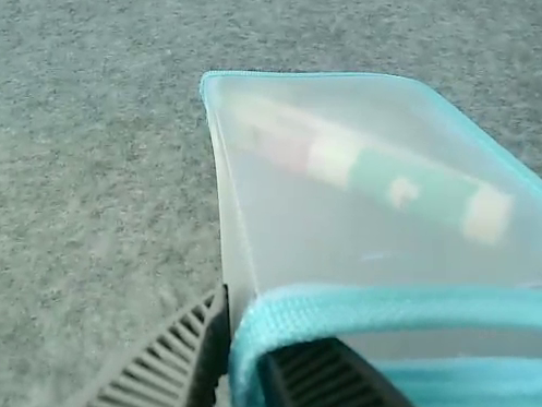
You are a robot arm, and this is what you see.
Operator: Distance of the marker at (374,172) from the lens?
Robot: 23.9 centimeters
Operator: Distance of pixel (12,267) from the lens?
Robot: 24.1 centimeters
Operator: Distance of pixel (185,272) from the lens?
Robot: 23.4 centimeters
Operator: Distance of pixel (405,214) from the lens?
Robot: 22.3 centimeters
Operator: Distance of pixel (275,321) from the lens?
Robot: 10.5 centimeters
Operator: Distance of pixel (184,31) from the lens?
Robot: 36.2 centimeters
